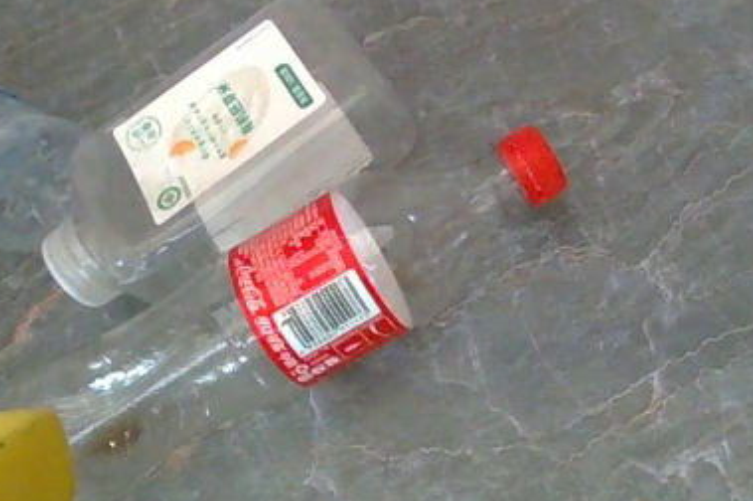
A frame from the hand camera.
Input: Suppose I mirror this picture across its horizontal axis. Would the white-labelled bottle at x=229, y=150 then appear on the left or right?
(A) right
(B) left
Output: (B) left
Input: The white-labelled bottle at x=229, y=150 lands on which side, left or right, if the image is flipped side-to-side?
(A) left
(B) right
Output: (B) right
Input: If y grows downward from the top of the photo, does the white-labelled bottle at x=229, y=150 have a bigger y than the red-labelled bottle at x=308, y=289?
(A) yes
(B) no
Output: (B) no
